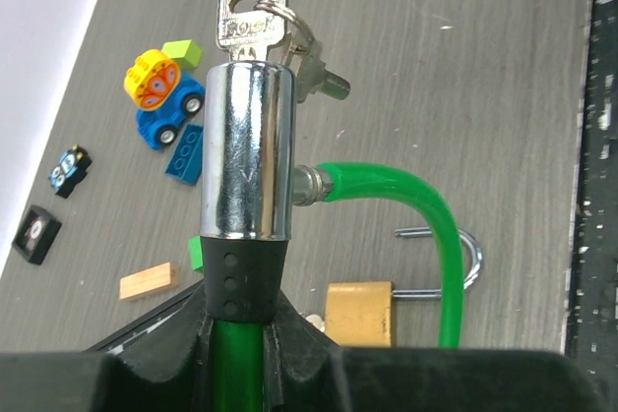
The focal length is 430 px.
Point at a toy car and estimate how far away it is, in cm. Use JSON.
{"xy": [67, 173], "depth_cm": 60.0}
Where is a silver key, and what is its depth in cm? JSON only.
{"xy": [253, 29], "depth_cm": 10.1}
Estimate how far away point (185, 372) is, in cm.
6.7
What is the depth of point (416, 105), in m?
0.354
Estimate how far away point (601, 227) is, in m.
0.260
